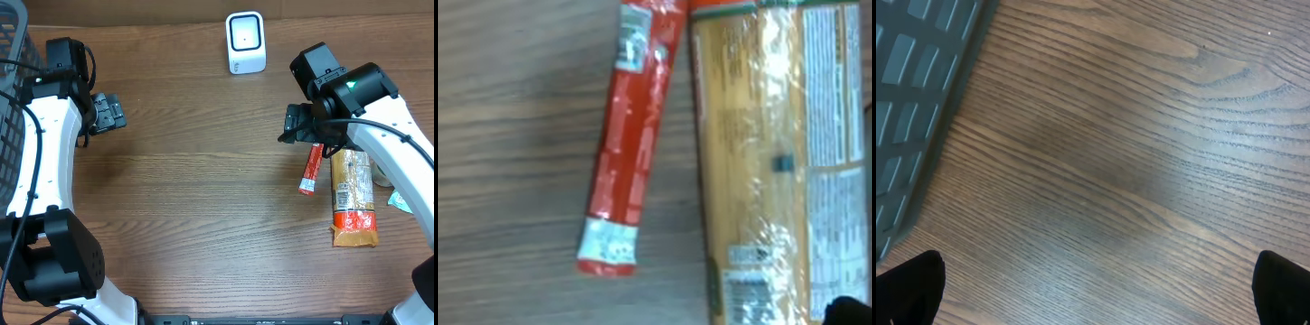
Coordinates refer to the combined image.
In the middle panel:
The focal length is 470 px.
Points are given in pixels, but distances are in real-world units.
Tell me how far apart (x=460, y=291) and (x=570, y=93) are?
0.13m

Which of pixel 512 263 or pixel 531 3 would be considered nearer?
pixel 531 3

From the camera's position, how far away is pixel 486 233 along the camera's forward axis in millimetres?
263

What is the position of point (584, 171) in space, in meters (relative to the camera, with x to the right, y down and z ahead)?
(-0.040, 0.005, 0.262)

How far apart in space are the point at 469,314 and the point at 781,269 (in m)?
0.18

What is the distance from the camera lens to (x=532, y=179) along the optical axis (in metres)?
0.26

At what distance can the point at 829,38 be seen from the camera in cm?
22.1

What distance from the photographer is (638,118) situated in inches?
9.77

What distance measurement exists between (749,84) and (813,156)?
46 mm

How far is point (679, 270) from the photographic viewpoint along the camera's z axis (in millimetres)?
281

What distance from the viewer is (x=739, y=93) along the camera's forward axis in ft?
0.76

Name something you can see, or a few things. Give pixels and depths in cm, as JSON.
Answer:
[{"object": "slim red stick packet", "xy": [626, 149], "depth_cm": 25.0}, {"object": "long orange-and-red pasta pack", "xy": [777, 136], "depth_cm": 23.3}]

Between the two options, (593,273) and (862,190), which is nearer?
(862,190)

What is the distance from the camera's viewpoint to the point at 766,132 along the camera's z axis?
0.23m

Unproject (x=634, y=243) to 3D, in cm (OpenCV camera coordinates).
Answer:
(-1.3, 4.7, 27.3)

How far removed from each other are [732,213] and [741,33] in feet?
0.30

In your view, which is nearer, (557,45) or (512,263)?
(557,45)

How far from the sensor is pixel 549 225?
266 mm
